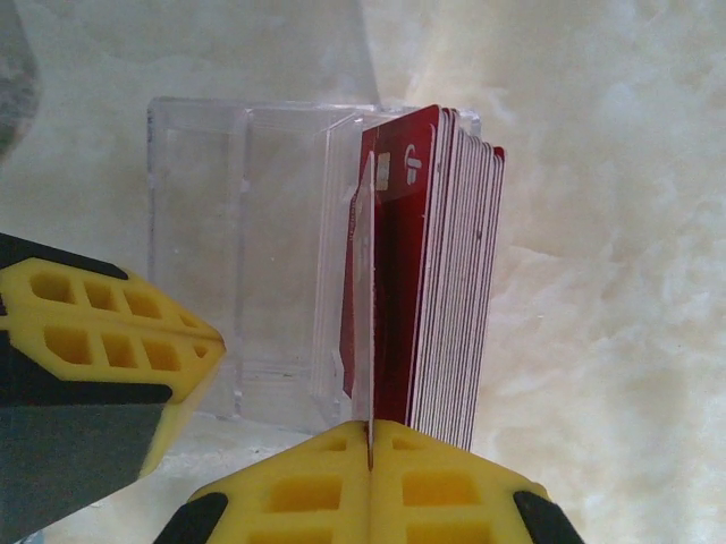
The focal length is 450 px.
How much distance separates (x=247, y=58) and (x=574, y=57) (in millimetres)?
134

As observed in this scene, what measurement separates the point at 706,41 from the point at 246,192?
0.655 ft

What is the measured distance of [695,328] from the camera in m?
0.199

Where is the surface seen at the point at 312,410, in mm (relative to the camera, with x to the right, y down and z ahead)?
(-23, 61, 201)

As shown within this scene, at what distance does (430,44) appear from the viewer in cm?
18.0

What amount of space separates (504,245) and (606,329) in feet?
0.201

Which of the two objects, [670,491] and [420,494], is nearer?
[420,494]

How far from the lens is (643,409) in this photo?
0.204m

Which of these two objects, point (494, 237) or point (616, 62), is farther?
point (616, 62)

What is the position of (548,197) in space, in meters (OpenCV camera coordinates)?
(0.079, -0.034, 0.190)

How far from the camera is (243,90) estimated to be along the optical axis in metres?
0.181

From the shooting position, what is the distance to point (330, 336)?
0.644 feet

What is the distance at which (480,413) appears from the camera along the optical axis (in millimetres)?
203

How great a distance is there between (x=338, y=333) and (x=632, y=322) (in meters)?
0.132

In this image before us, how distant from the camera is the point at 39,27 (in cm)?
17.6

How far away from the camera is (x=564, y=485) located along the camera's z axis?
209 mm

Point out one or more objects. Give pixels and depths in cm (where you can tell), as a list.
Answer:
- credit cards (397, 285): 11.9 cm
- clear box (228, 251)
